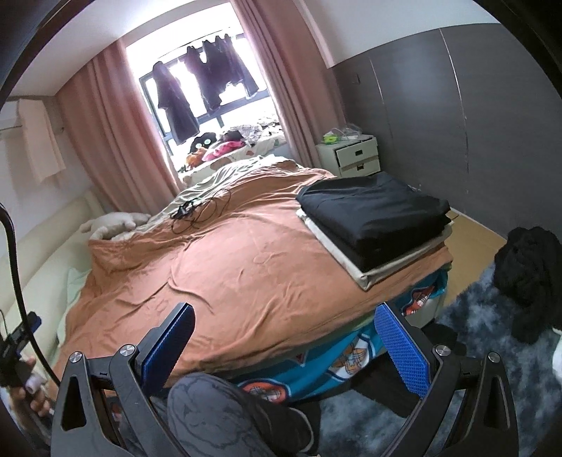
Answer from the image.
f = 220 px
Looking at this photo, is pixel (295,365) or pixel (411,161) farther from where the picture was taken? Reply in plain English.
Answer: Pixel (411,161) is deeper.
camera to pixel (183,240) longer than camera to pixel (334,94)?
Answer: No.
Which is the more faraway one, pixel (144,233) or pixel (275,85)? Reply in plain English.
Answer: Farther: pixel (275,85)
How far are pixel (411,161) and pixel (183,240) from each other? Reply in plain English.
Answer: Roughly 63.5 in in a straight line.
